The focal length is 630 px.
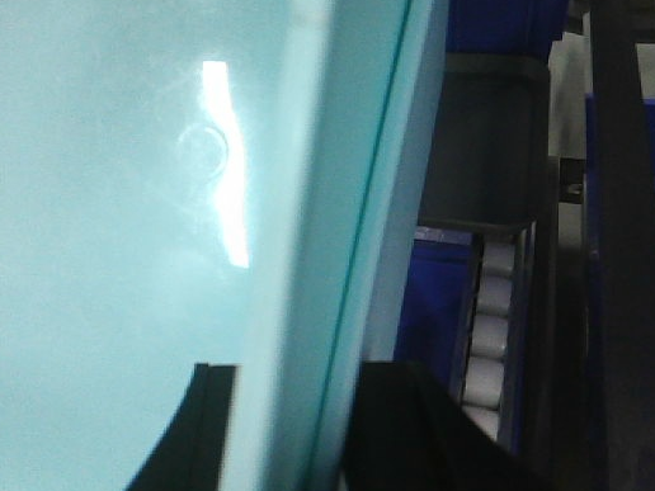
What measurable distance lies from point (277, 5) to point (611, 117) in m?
0.386

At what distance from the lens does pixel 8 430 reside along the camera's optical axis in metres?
0.207

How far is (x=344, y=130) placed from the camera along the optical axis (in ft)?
0.281

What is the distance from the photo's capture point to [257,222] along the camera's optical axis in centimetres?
19.3

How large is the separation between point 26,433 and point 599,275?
1.122 feet

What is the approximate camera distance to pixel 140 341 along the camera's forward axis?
0.648 feet

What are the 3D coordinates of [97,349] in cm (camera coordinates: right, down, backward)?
(-7.4, 3.4, -20.1)

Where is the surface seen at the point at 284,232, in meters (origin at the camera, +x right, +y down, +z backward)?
(-0.005, -0.002, -0.075)

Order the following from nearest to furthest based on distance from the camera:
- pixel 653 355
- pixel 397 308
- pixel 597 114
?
pixel 397 308
pixel 653 355
pixel 597 114

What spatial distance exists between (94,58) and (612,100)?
1.425ft

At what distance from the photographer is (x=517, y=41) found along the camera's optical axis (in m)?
0.583

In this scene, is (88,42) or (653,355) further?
(653,355)

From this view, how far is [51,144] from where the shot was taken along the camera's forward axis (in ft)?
0.692

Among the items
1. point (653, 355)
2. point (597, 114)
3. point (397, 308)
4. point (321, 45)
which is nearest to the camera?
point (321, 45)

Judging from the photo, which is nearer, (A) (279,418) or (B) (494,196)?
(A) (279,418)

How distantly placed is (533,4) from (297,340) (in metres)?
0.553

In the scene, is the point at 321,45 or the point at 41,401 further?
the point at 41,401

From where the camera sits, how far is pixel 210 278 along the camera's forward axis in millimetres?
194

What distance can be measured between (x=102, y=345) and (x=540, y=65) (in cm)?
51.9

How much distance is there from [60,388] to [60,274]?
1.46 inches

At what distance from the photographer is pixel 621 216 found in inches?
17.11

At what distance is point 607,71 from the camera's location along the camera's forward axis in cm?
53.5

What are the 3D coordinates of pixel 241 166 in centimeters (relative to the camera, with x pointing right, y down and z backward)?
(-2.6, -2.4, -19.2)
